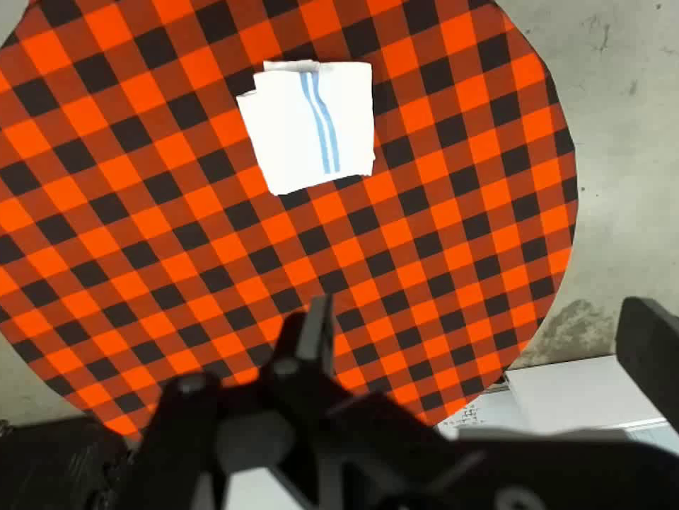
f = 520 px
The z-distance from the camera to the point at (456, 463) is 8 centimetres.
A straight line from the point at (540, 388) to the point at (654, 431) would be 40 centimetres long.
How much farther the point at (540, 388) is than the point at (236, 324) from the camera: 100 centimetres.
